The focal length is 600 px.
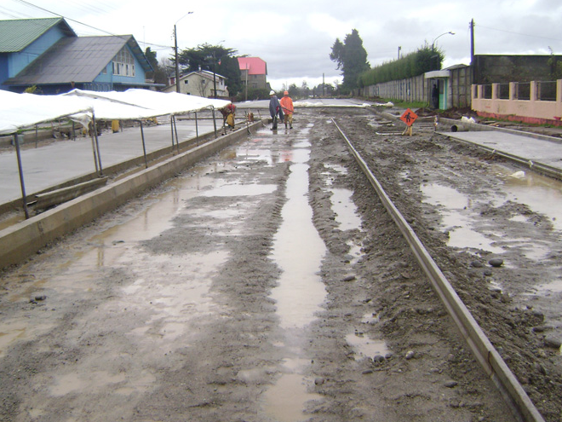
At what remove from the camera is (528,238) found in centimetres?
784

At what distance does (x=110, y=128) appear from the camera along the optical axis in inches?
1298

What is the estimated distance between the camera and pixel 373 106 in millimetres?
48236

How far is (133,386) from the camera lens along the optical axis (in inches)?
162

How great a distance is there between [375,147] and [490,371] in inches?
633

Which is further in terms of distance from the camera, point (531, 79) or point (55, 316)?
point (531, 79)

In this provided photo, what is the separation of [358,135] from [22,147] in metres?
12.9

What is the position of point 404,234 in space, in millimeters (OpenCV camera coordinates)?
(1591, 306, 7641)

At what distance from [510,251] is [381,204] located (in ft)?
9.94

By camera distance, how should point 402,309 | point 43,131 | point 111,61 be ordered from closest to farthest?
point 402,309 < point 43,131 < point 111,61

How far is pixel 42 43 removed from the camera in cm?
4209

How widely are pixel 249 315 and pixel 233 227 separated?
11.9 feet

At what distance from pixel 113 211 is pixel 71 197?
0.79 meters

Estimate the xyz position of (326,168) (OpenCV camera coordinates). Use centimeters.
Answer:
(118, -110, 1533)

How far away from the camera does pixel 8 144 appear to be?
74.6 ft

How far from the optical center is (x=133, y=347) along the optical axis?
4761mm

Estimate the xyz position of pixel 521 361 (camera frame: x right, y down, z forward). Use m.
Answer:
(1.68, 1.05, 4.17)

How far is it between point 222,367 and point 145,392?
59 cm

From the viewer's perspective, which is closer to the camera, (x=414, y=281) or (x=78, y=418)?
(x=78, y=418)

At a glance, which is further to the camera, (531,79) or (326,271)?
(531,79)

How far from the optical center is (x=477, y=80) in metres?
34.7

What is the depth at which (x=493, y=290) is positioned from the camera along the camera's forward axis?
5808mm

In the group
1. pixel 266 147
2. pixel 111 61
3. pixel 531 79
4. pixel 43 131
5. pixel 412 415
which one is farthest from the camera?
pixel 111 61
